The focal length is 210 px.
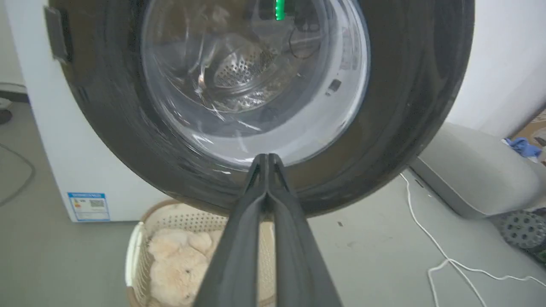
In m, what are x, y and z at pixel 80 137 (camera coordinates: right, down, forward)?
(-0.326, -0.019, 0.345)

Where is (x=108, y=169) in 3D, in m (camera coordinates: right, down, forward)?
(-0.320, 0.043, 0.401)

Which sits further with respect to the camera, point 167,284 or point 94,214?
point 94,214

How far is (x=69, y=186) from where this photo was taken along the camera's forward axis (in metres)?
0.403

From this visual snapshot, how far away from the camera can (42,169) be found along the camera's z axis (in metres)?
0.585

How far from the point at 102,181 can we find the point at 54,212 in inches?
10.11

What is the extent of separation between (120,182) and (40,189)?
0.345 metres

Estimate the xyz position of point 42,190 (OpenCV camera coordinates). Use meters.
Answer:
(-0.630, 0.118, 0.540)

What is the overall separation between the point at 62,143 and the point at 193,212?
28.3 centimetres

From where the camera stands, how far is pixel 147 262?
38.7 cm

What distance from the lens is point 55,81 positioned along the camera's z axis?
0.926 ft

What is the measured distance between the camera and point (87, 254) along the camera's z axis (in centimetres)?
46.9

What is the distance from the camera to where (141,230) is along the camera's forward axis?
404 mm

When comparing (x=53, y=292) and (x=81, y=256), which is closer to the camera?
(x=53, y=292)

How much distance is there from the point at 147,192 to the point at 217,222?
176mm

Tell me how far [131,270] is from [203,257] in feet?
0.426

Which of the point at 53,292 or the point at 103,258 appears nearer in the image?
the point at 53,292

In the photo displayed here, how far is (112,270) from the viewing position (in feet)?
1.523

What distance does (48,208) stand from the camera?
0.512 m

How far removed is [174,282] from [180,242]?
8.2 centimetres

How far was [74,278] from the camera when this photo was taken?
426 mm
